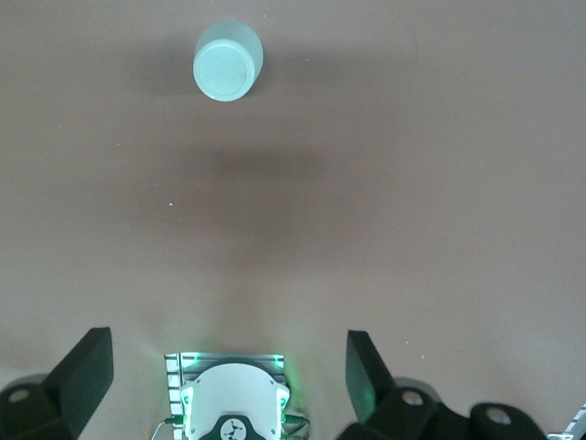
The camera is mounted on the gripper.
With the gripper as reference, the light blue cup sits to the left.
Moving straight along its axis, the tool tip reaches the level of the light blue cup after 212 mm.
The end-effector-frame vertical offset from the gripper line to the light blue cup comes out to 157 mm up.
